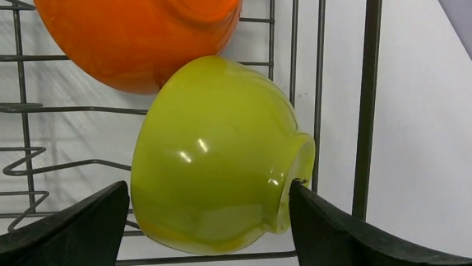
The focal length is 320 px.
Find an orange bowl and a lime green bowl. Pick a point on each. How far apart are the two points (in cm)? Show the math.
Orange bowl: at (131, 11), depth: about 13.7 cm
Lime green bowl: at (212, 152), depth: about 13.5 cm
Difference across the image: about 6.9 cm
Depth difference = 13.7 - 13.5 = 0.2 cm
Distance = sqrt(difference across the image^2 + depth difference^2) = sqrt(6.9^2 + 0.2^2) = 6.9 cm
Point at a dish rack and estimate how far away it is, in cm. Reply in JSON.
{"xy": [371, 77], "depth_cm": 15.2}
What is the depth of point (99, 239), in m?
0.115
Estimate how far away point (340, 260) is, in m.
0.083
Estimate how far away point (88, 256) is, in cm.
10.5
